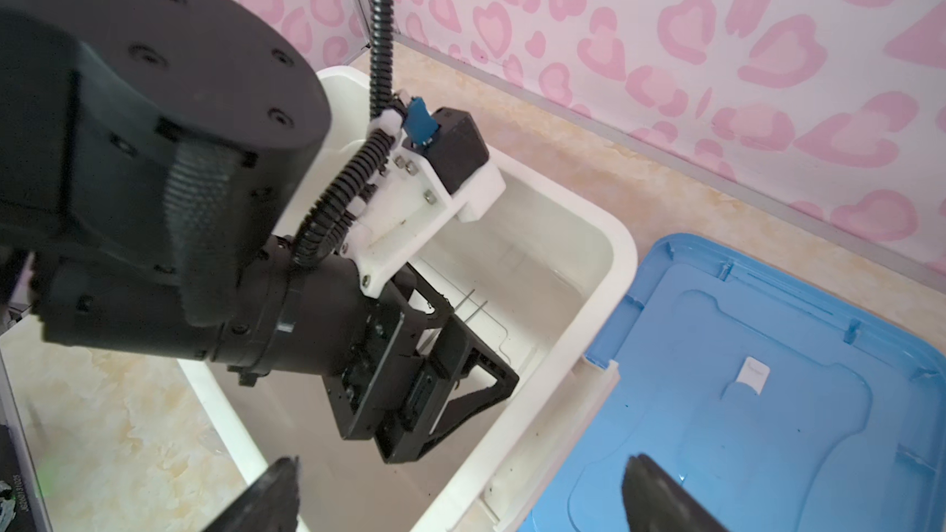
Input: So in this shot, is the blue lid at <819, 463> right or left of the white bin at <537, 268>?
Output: Right.
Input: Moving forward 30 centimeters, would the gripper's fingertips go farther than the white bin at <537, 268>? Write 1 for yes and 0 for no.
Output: 1
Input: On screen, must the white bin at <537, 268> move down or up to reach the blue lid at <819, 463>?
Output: Down.
